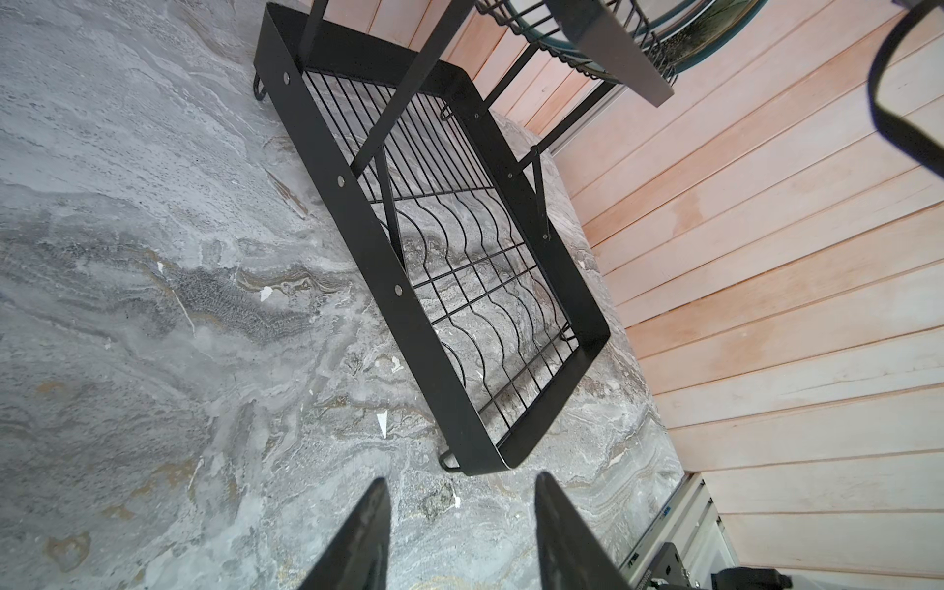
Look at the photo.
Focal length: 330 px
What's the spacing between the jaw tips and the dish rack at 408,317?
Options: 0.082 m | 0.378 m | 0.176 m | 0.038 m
0.176 m
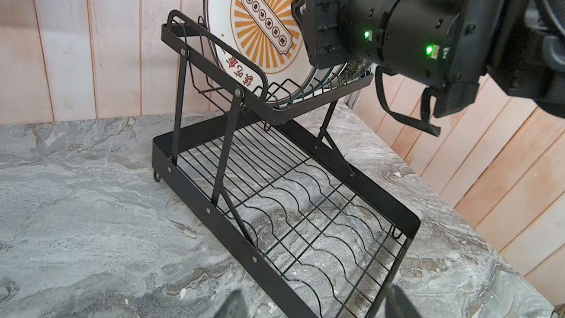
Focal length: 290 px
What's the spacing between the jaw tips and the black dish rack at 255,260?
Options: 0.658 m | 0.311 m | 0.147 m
0.311 m
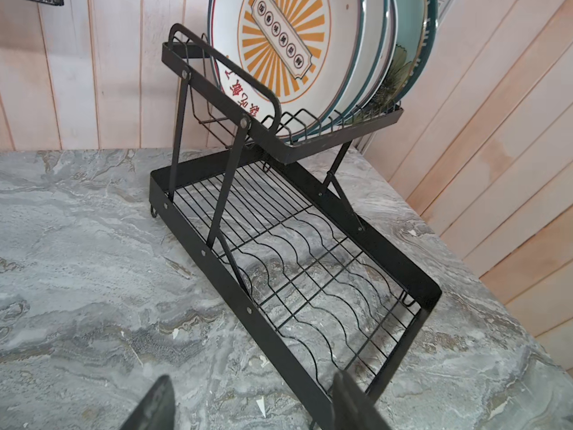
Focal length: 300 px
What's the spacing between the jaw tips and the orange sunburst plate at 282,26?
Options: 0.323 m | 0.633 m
0.323 m
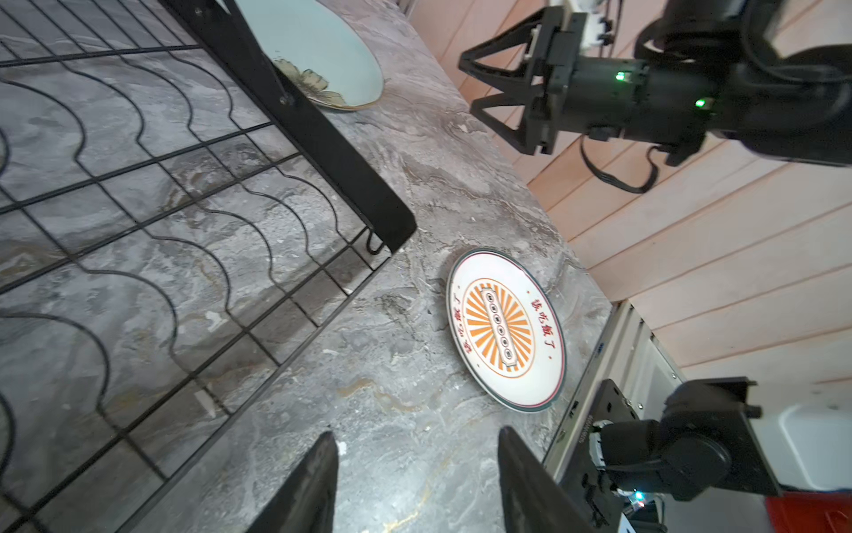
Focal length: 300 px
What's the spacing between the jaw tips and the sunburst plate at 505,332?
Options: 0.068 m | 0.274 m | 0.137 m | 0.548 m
0.274 m
